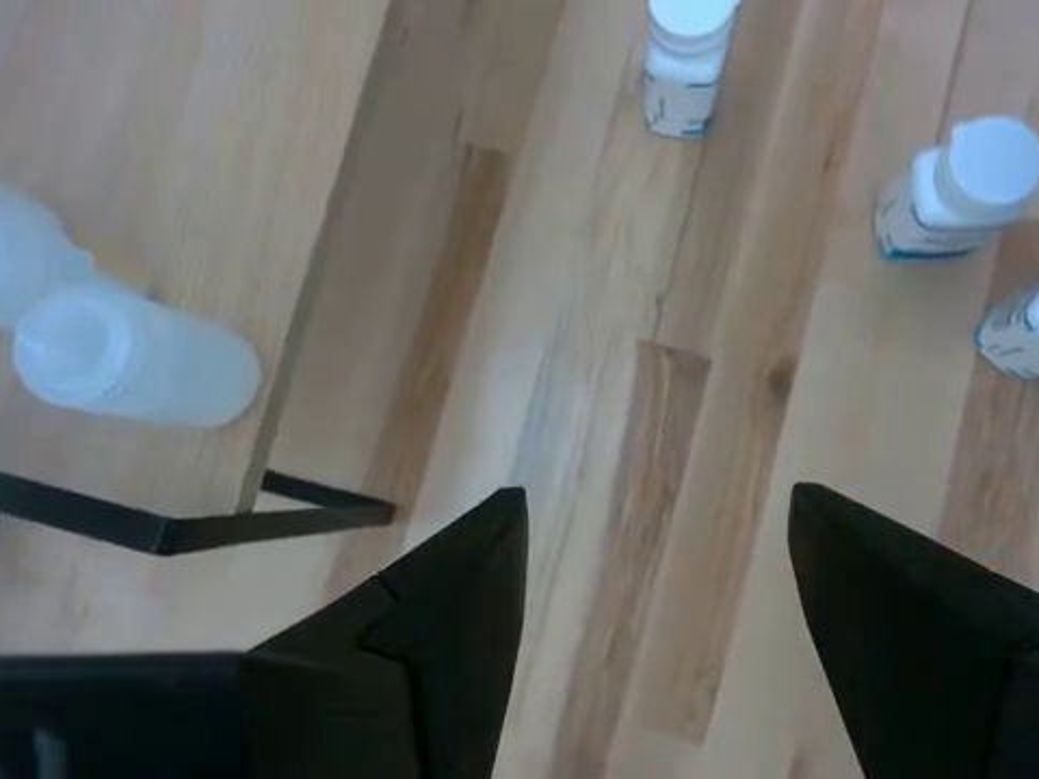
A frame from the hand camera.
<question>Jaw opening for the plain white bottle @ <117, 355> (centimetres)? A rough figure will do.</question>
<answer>Approx. 3 centimeters.</answer>
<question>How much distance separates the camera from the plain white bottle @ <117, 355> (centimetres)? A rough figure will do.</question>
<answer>Approx. 18 centimeters.</answer>
